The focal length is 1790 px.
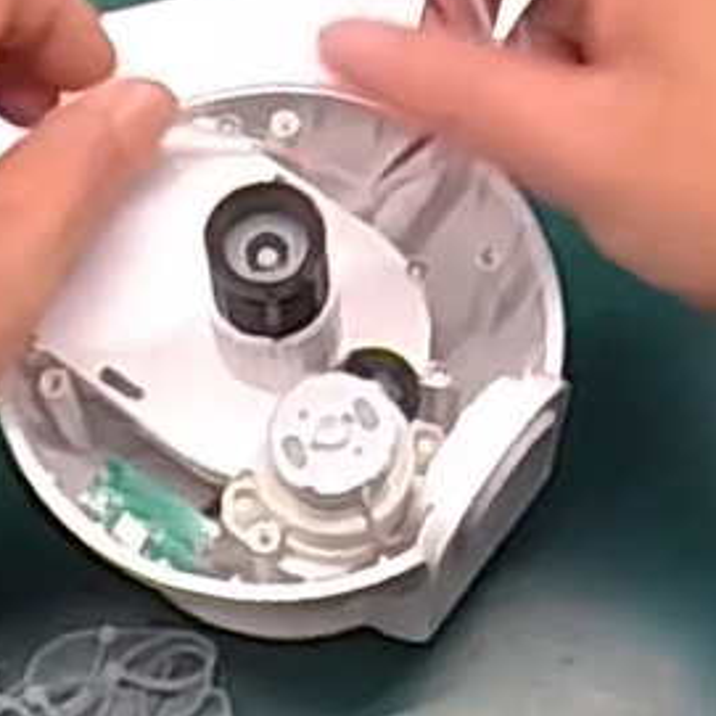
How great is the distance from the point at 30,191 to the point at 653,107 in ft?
0.403

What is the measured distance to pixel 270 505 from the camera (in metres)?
0.355

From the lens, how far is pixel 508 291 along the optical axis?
0.402 meters

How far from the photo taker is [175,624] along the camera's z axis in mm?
426

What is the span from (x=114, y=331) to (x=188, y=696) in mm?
91

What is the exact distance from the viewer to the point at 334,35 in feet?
1.124

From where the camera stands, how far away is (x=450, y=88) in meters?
0.334

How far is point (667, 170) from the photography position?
0.323m

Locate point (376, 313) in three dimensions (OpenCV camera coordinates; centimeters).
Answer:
(0.4, -1.0, 38.3)

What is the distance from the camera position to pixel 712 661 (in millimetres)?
430

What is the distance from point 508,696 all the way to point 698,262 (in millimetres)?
137

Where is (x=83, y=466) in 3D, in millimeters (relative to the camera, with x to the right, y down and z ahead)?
(-59, 23, 389)

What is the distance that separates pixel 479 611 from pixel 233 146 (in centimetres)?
12.6

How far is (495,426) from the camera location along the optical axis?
346 mm

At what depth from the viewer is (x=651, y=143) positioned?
0.323 m

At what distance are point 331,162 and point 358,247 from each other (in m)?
0.031

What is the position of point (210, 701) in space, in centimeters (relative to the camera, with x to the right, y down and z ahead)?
(-3.4, 7.8, 41.8)
